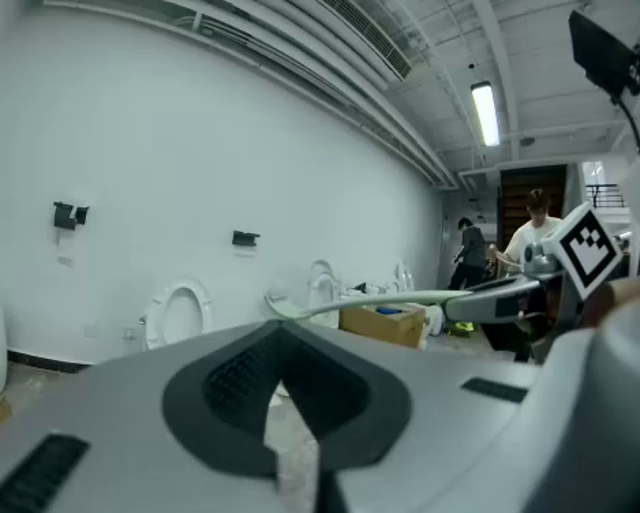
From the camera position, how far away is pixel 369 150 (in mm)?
2510

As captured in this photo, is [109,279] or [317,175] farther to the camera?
[317,175]

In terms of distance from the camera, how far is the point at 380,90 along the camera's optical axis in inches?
66.47

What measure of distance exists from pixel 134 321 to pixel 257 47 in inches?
91.37

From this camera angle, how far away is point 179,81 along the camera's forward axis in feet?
2.992

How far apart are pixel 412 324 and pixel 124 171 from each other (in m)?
2.336

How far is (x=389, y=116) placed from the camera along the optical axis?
6.909 ft

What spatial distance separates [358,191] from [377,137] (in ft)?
2.799

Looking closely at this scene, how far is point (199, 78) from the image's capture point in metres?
1.007

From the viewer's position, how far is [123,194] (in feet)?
2.799

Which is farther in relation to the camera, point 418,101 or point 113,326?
point 418,101

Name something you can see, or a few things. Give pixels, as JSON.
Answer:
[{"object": "brush", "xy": [393, 300]}]

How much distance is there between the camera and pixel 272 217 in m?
1.613

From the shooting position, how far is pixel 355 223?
237.6cm

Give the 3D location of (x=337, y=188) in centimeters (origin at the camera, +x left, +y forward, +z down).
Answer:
(-20.2, 212.5, -71.4)

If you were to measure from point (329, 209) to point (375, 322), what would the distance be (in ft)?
3.748

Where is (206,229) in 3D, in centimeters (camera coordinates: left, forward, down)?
(77.2, 126.3, -16.7)

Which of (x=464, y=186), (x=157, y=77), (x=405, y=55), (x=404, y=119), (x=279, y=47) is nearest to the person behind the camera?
(x=157, y=77)
